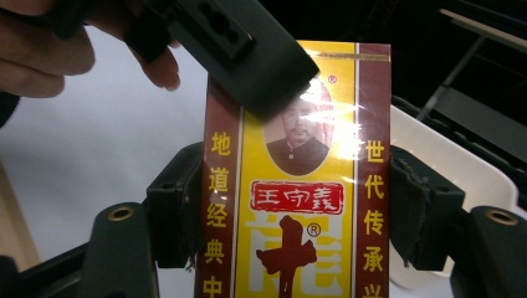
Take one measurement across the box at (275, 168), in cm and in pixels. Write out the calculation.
True size ≈ 5.1 cm
Endpoints: (204, 168), (387, 170)
Size in the image = √((387 − 204)² + (170 − 168)²) = 183 px
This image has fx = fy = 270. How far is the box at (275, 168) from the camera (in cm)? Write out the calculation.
Depth = focal length × true size / size in the image = 270 × 5.1 / 183 = 7.5 cm
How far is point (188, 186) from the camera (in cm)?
6.5
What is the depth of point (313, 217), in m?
0.074
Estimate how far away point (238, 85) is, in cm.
7.4
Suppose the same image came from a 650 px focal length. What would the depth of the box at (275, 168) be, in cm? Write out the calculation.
Depth = focal length × true size / size in the image = 650 × 5.1 / 183 = 18.1 cm
